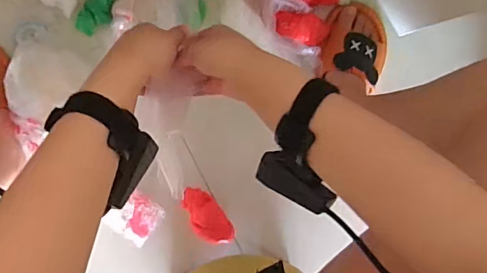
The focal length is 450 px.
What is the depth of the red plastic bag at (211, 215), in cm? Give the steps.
Opposite edges: (186, 187), (222, 243)
Actual size ~ 10.5 cm
Size in pixels = sqrt((222 - 186)**2 + (243 - 187)**2) = 67 px
Distance from the camera = focal length * actual size / size in pixels = 450 * 10.5 / 67 = 70.5 cm
